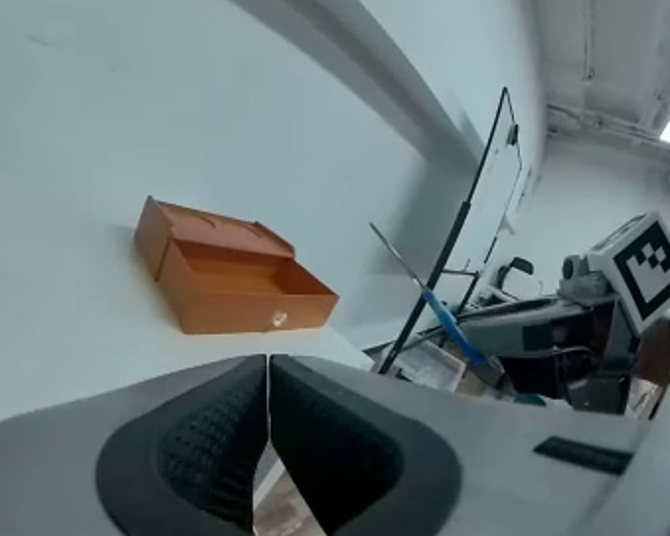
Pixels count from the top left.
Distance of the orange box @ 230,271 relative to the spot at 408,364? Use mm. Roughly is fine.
about 1899 millimeters
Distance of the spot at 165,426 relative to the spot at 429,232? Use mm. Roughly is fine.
about 2482 millimeters
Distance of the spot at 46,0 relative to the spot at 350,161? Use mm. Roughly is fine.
about 1264 millimeters
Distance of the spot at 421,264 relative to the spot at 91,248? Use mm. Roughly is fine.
about 2412 millimeters
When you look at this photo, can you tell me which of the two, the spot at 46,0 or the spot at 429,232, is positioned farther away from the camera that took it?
the spot at 429,232
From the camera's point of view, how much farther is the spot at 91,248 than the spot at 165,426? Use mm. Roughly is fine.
about 359 millimeters
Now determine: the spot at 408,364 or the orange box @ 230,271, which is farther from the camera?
the spot at 408,364
